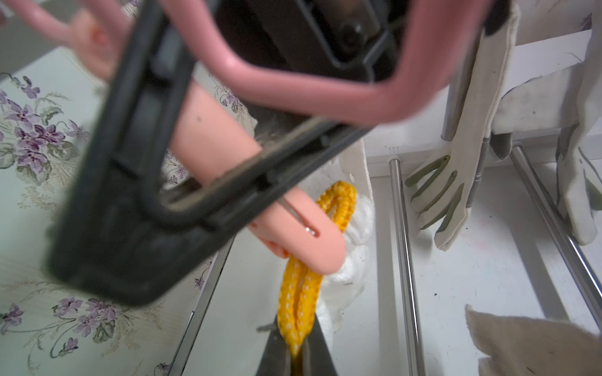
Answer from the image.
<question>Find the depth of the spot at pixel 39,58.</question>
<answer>24.6 cm.</answer>
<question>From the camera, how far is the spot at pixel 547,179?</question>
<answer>31.6 cm.</answer>
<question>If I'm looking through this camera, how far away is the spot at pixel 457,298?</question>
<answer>27.3 cm.</answer>
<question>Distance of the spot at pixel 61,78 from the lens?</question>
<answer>26.2 cm.</answer>
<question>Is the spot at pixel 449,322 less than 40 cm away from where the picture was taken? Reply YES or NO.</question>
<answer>YES.</answer>
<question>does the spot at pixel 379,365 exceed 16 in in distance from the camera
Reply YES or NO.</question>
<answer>NO.</answer>
